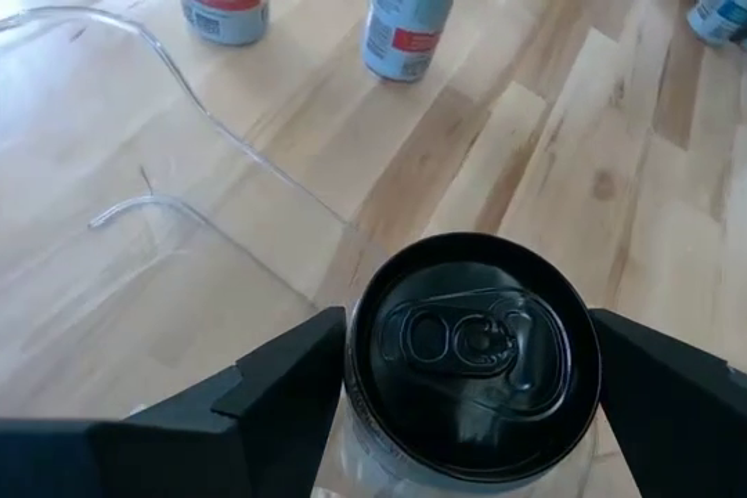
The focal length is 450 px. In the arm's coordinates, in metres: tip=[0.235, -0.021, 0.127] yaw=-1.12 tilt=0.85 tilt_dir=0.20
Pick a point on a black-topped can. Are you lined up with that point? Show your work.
Black-topped can: at (473, 358)
Where the gripper would land if it went straight down: (473, 330)
Gap right in the image ≈ -0.005 m
Gap up in the image ≈ -0.010 m
Image right, in the arm's axes = (cos(yaw), sin(yaw)) = (cos(-1.12), sin(-1.12)) = (0.436, -0.900)
Image up, in the arm's axes = (-sin(yaw), cos(yaw)) = (0.900, 0.436)
Move = gap right × image right + gap up × image up = -0.005 × (0.436, -0.900) + (-0.010) × (0.900, 0.436) = (-0.011, 0.000) m
New position = tip + move = (0.235, -0.021) + (-0.011, 0.000) = (0.224, -0.021) m
Distance to move = √((-0.011)² + 0.000²) = 0.011 m
Lined up (within 0.02 m)? 0.011 < 0.02, so yes
